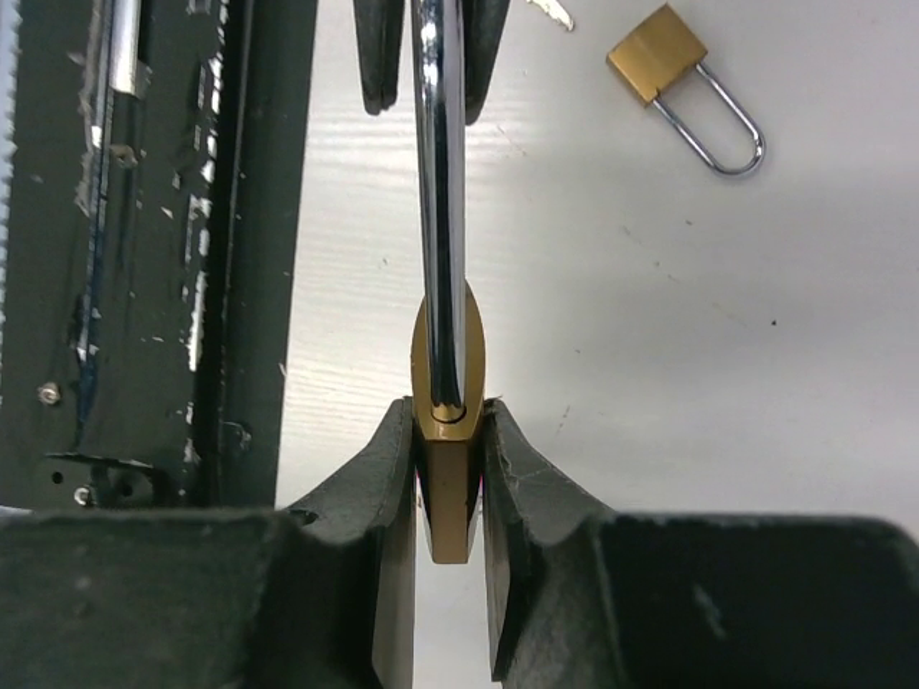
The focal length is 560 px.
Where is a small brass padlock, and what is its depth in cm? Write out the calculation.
Pixel: (662, 50)
Endpoints: (634, 29), (754, 166)
Span in the image = sqrt((754 - 634)^2 + (166 - 29)^2) = 182 px
Physical span ≈ 7.2 cm
Depth = focal length * physical span / span in the image = 560 * 7.2 / 182 = 22.2 cm
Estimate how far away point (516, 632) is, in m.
0.065
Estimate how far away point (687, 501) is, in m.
0.230
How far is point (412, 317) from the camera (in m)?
0.251
